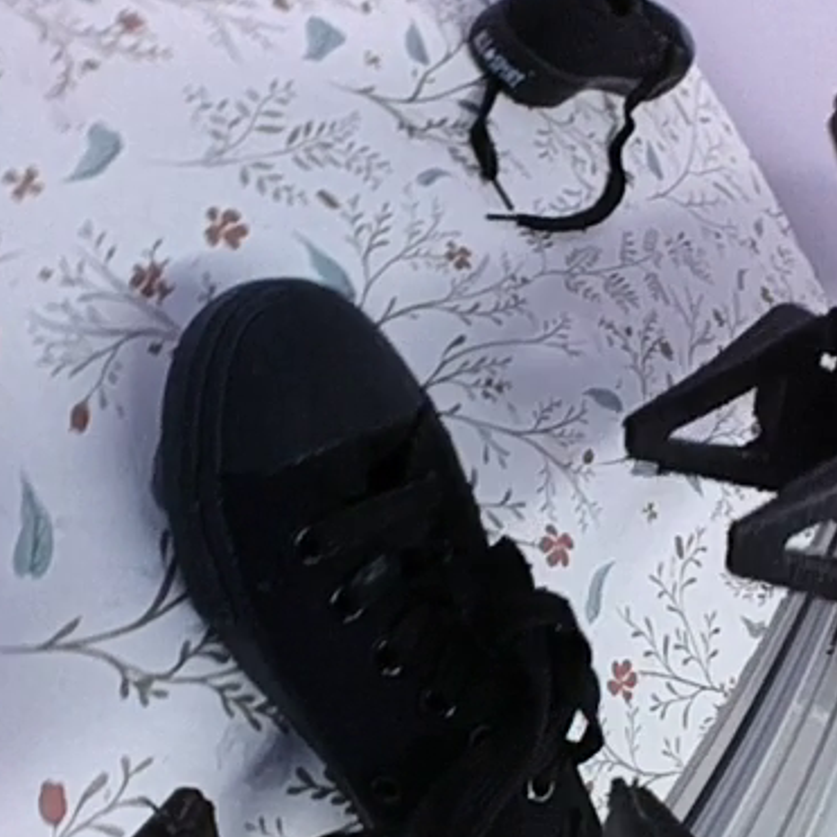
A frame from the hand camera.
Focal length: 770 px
Operator: State the distance between the gripper fingertips and the black shoe at pixel (339, 560). Use a full sentence.
Robot: Right now, the black shoe at pixel (339, 560) is 9.1cm from the gripper tips.
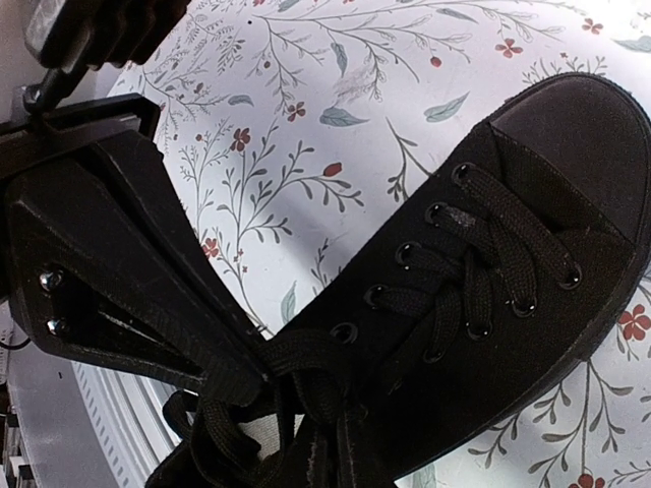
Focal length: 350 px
Operator: State the distance between the gripper fingertips and the black shoe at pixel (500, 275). Use a full sentence.
Robot: Right now, the black shoe is 6.6cm from the gripper tips.
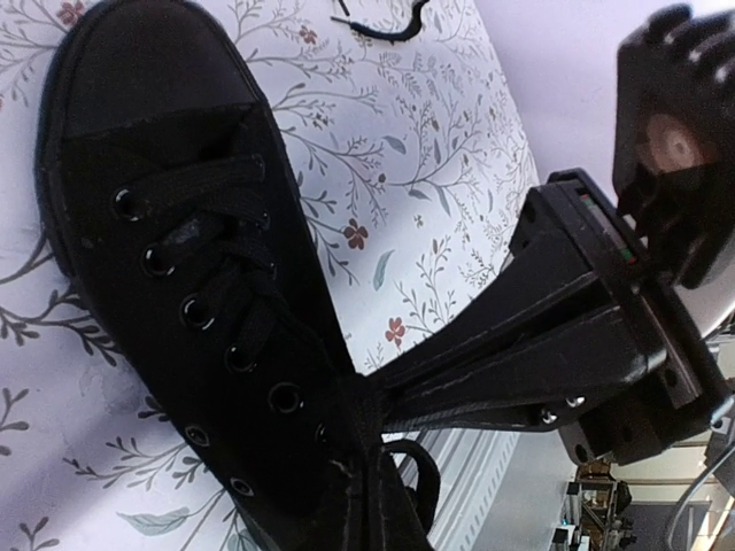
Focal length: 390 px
Operator: State the distance between the gripper fingertips and the black shoe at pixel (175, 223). Use a full sentence.
Robot: Right now, the black shoe is 8.0cm from the gripper tips.
